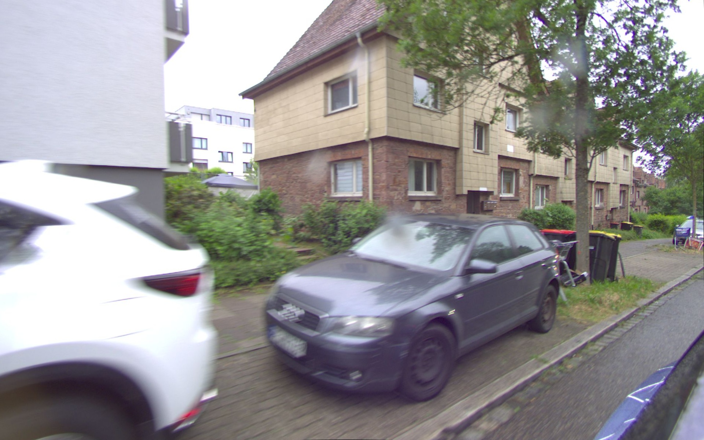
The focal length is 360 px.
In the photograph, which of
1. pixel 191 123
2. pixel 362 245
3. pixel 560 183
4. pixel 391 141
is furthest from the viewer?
pixel 560 183

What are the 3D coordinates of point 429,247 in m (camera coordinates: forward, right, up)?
(5.00, 1.13, -0.42)

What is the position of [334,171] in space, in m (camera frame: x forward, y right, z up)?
(12.87, -0.46, 1.51)

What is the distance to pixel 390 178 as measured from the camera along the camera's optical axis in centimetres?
1071

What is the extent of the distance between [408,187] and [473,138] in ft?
15.8

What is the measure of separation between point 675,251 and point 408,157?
12.9 m

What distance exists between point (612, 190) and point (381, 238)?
27.8 meters

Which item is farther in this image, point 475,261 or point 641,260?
point 641,260

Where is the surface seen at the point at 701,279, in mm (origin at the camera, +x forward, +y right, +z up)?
(9023, 8787, -1524)

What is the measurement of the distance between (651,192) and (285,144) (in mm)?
51384

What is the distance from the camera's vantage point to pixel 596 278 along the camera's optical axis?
7295 mm

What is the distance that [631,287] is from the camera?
23.3 ft

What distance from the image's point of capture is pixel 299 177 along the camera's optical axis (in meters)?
14.1

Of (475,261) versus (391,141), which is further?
(391,141)

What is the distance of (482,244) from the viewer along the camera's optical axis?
14.2 ft

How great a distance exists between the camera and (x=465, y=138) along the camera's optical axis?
12.8 metres

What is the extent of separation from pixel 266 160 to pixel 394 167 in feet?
23.8

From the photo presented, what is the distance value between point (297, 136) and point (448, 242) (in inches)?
396

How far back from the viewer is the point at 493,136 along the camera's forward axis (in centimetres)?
1405

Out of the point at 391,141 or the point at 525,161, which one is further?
the point at 525,161

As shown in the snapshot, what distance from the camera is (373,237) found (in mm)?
4452

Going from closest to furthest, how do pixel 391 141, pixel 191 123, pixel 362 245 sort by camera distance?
pixel 362 245, pixel 191 123, pixel 391 141

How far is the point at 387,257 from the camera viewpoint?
4818 millimetres
